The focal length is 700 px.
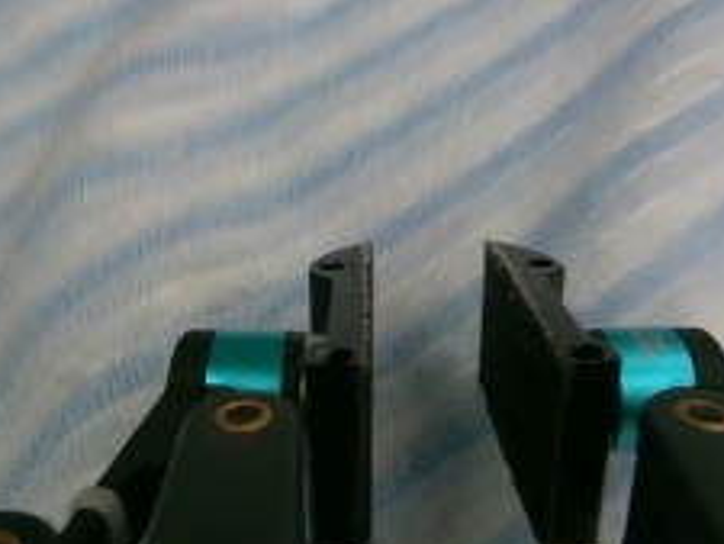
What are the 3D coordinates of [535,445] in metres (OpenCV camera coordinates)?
(0.019, 0.019, 0.076)

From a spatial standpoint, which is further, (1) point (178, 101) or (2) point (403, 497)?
(1) point (178, 101)

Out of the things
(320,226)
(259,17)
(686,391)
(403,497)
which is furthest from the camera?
(259,17)

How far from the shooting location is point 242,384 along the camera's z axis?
7.7 centimetres

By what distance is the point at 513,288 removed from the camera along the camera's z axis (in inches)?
3.27

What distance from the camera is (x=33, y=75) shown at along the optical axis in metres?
0.16

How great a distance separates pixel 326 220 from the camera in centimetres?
13.4

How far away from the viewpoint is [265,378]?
0.08 metres

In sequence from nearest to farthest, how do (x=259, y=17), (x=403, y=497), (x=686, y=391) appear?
(x=686, y=391)
(x=403, y=497)
(x=259, y=17)

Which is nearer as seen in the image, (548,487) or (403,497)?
(548,487)

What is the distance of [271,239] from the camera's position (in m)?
0.13

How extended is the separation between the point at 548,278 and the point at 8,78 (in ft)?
0.44

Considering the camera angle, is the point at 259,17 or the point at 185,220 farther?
the point at 259,17

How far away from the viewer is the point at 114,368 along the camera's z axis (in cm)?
12.1

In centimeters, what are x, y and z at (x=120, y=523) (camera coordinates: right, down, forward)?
(-2.1, 2.2, 6.1)

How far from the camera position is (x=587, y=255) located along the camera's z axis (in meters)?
0.13

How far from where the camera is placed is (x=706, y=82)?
147 mm

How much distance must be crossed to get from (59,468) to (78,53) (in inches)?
3.84

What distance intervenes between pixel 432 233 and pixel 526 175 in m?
0.02

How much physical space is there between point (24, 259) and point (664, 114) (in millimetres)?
130

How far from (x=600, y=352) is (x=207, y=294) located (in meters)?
0.08

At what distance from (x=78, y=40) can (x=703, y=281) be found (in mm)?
144

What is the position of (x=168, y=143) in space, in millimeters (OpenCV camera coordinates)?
(-40, -27, 146)
